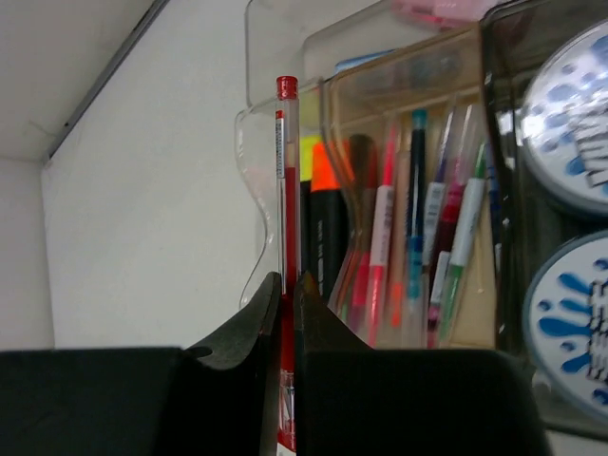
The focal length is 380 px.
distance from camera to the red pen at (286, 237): 131mm
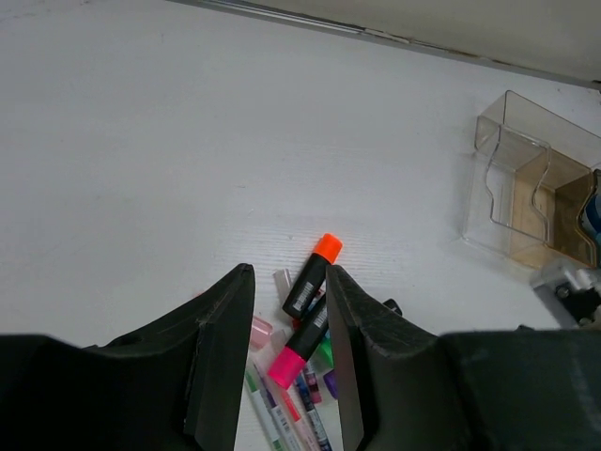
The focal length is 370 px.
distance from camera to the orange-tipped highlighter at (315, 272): 394mm
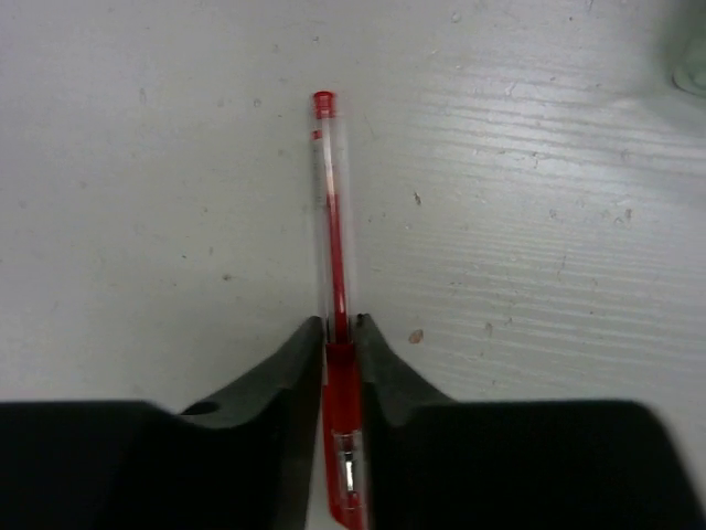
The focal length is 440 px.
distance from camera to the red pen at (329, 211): 150mm
